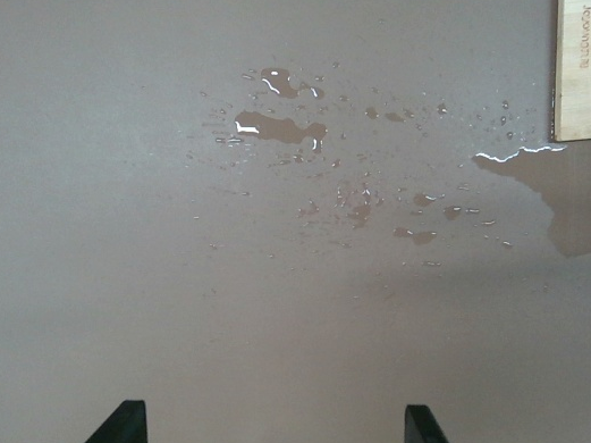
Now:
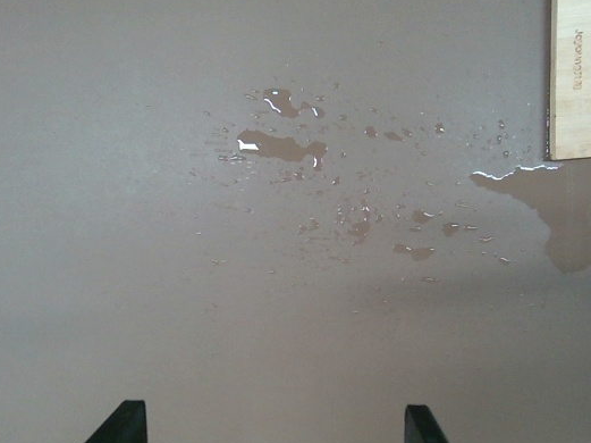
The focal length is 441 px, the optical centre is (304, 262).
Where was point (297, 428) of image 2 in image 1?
[297, 414]
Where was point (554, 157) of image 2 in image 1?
[558, 138]
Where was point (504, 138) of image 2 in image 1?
[508, 118]
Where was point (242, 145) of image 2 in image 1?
[239, 127]
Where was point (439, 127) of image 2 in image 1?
[441, 108]
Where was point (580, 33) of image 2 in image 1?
[588, 9]
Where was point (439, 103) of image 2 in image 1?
[442, 83]
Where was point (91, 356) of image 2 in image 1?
[89, 342]
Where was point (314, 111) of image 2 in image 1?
[314, 92]
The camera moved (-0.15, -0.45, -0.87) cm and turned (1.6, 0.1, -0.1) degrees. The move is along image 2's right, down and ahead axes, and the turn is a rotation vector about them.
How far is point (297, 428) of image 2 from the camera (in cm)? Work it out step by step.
In image 1: (297, 414)
Lens distortion: small
With the camera's turn undone = (297, 414) rotated by (-1.6, -0.1, 0.1) degrees = (296, 428)
Shift in x = 296 − 297 = -1 px, too small to triangulate
Estimated depth ≈ 65.2 cm
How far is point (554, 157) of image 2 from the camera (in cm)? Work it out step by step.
In image 1: (558, 138)
Lens distortion: small
With the camera's turn undone = (558, 138) rotated by (-1.6, -0.1, 0.1) degrees = (555, 152)
Shift in y = 152 − 157 = -5 px, too small to triangulate
Estimated depth ≈ 56.6 cm
